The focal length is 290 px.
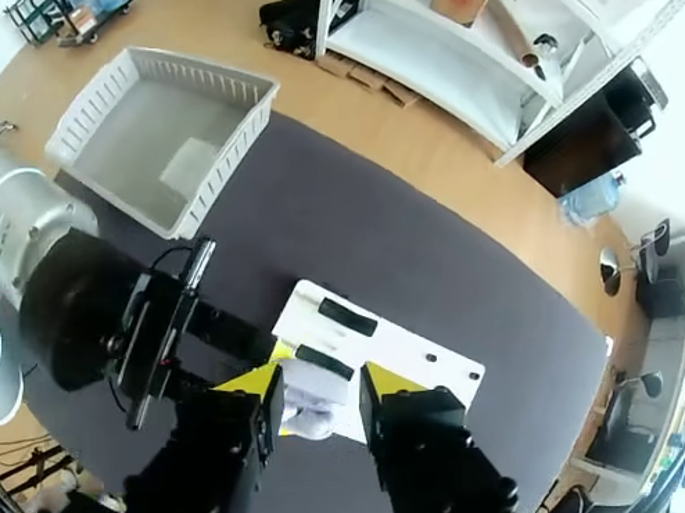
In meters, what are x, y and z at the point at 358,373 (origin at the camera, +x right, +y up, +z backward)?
(0.020, -0.144, -0.340)

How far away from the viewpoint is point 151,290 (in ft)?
0.45

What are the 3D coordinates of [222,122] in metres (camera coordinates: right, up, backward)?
(-0.180, 0.205, -0.386)

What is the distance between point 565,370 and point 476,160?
1.23m

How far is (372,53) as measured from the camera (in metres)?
1.22

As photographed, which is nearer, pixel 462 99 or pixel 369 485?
pixel 369 485

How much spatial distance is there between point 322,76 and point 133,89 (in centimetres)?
117.7

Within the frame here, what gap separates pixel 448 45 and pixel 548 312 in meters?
1.68

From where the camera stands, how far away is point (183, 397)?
0.14m

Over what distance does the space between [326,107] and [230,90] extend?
1.04 m

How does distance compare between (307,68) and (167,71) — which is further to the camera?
(307,68)

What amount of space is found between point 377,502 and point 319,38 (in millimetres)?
1706

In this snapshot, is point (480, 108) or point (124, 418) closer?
point (124, 418)

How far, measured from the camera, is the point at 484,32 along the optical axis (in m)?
0.82

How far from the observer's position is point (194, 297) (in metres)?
0.15

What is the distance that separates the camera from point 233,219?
360 millimetres

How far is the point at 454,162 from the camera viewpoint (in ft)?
4.38

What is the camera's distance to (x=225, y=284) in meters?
0.34

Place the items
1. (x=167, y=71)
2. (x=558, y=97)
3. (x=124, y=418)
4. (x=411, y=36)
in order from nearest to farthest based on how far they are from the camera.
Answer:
(x=124, y=418) → (x=167, y=71) → (x=558, y=97) → (x=411, y=36)

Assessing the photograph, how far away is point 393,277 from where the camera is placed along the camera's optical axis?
1.240ft

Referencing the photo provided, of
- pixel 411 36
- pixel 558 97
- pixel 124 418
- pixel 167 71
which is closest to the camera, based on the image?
pixel 124 418

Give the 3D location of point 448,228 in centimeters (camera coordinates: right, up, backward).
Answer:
(15.4, 4.2, -40.7)

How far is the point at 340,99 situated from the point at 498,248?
1204 millimetres
